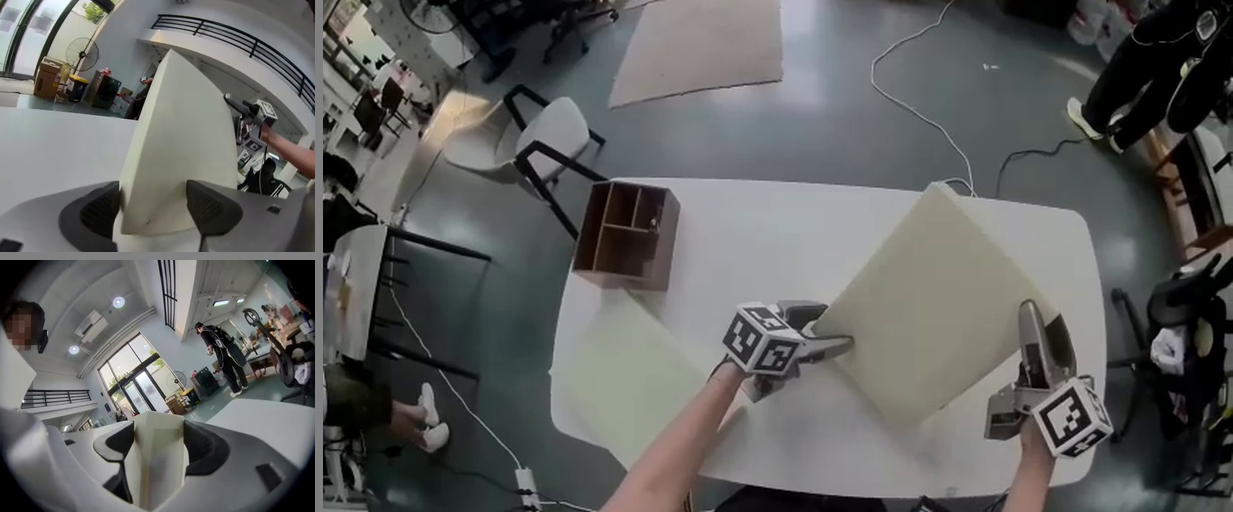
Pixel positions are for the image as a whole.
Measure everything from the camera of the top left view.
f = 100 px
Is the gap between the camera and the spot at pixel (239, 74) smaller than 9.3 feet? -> Yes.
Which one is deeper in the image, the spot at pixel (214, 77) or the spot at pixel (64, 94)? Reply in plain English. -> As for the spot at pixel (64, 94) and the spot at pixel (214, 77), the farther away is the spot at pixel (214, 77).
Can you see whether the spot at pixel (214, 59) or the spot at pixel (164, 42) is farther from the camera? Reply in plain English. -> Comparing how far the spot at pixel (214, 59) and the spot at pixel (164, 42) are from the camera, the farther is the spot at pixel (164, 42).
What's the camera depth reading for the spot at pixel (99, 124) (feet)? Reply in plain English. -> The spot at pixel (99, 124) appears at a camera distance of 0.9 feet.
